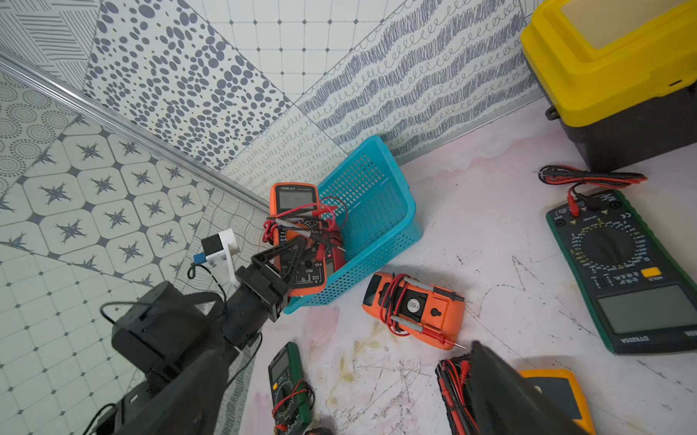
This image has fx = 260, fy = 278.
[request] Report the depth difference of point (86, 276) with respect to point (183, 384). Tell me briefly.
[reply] My estimate is 46.6 cm.
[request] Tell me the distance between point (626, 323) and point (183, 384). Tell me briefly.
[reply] Looks like 39.5 cm.
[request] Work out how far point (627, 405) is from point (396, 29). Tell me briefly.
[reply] Roughly 53.9 cm.
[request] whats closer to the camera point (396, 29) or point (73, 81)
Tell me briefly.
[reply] Point (396, 29).
